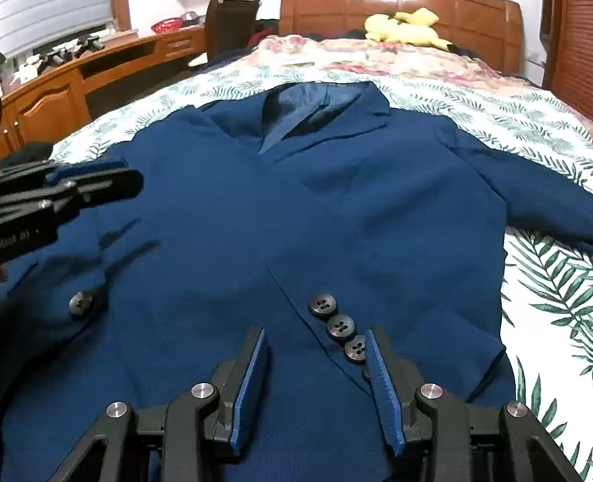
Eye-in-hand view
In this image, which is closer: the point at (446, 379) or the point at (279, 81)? The point at (446, 379)
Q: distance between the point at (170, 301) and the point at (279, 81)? 65.7 centimetres
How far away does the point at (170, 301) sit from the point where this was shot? 14.2 centimetres
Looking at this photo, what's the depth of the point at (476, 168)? 21.9 centimetres
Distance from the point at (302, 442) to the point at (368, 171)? 20.7 centimetres
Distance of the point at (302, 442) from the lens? 8.6 centimetres
